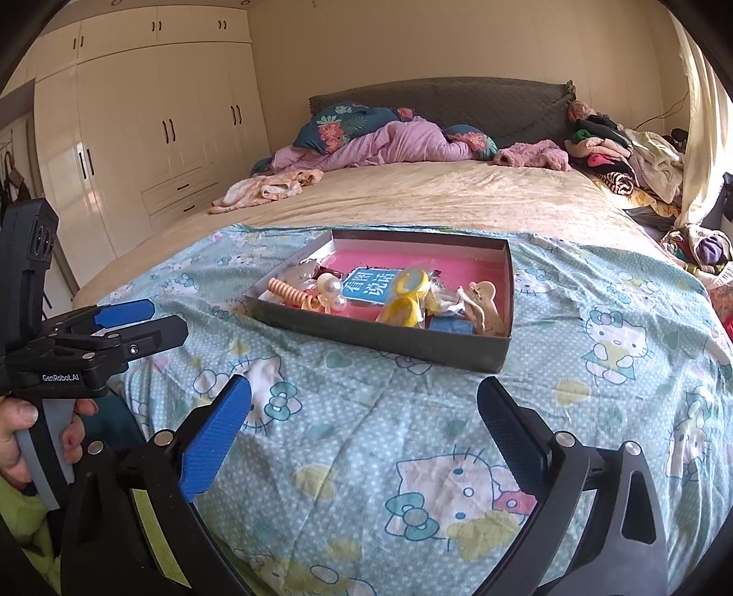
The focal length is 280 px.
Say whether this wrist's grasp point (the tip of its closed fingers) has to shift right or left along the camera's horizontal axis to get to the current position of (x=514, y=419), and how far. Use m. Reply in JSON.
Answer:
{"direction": "right", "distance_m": 0.050}

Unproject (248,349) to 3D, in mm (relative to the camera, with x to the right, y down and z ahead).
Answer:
(-134, 56, 304)

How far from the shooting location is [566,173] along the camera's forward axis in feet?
3.29

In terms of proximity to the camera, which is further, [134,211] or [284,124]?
[284,124]

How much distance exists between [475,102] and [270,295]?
2.02m

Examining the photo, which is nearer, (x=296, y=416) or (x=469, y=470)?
(x=469, y=470)

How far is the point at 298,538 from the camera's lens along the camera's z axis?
0.14 meters

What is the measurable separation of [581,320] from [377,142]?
4.904 feet

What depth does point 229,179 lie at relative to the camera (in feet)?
7.64

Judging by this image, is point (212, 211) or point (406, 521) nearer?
point (406, 521)

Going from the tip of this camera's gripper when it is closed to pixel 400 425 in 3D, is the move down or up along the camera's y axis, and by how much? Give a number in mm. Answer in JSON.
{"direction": "down", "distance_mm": 63}

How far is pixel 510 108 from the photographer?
4.626 ft

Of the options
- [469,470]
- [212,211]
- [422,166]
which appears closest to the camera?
[469,470]

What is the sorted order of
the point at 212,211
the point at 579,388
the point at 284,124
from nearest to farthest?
the point at 579,388 → the point at 212,211 → the point at 284,124

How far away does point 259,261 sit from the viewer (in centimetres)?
50.0

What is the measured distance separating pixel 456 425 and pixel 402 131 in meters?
1.55

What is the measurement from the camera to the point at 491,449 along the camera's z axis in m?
0.17

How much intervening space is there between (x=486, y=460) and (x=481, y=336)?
0.327 feet

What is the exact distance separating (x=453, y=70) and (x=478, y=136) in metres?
0.93

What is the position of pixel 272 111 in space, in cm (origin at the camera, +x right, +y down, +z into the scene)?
(-97.0, -202.2, 238.3)

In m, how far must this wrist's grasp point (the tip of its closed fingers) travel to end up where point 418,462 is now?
0.11

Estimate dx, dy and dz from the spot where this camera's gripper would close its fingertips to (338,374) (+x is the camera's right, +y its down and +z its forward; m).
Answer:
(-0.025, 0.032, 0.128)

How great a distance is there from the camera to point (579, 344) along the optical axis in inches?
8.81

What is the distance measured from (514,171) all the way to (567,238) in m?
0.80

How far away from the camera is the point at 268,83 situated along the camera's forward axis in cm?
219.1

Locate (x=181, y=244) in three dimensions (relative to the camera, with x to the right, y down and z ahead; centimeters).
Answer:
(-59.7, -18.6, 76.9)

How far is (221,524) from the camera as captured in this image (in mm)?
159
